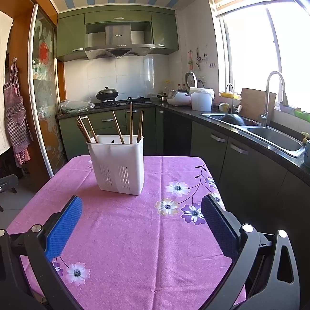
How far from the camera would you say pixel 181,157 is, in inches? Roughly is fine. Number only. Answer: 24
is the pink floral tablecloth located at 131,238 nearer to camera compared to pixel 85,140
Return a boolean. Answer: true
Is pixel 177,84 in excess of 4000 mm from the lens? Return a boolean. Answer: false
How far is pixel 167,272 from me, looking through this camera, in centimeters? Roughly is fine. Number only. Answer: 20
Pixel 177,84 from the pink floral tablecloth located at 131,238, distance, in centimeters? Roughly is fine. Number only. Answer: 221
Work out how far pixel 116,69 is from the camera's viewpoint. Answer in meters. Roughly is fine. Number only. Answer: 1.96
